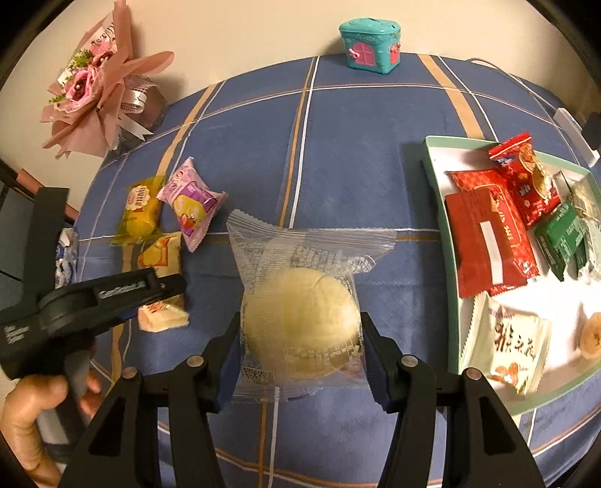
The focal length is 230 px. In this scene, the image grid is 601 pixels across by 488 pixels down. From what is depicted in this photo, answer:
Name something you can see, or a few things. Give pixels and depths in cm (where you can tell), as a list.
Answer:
- teal toy house [369,45]
- blue checked tablecloth [337,150]: 21.4 cm
- green-rimmed tray [435,180]: 15.0 cm
- pink bouquet [94,85]
- clear-wrapped round bun [300,323]

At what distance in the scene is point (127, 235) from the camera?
0.731 ft

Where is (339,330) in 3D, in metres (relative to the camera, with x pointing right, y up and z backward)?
(0.017, -0.031, -0.093)

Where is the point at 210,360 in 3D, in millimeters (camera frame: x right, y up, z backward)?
(-33, -38, -76)

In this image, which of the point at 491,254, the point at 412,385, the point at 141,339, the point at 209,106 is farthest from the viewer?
the point at 209,106

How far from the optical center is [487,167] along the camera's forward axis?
155 millimetres

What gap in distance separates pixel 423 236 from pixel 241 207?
0.171 metres

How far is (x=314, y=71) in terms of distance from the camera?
287mm

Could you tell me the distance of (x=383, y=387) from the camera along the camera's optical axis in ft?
0.223

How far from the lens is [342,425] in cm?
13.5

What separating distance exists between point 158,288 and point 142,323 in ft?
0.284

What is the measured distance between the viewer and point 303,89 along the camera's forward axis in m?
0.271

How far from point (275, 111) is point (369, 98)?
0.412ft

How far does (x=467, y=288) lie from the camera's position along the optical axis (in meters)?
0.129

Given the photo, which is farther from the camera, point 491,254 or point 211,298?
point 211,298

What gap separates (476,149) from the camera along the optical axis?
0.504ft

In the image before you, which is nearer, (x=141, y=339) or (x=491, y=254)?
(x=491, y=254)

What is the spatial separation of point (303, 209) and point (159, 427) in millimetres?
276
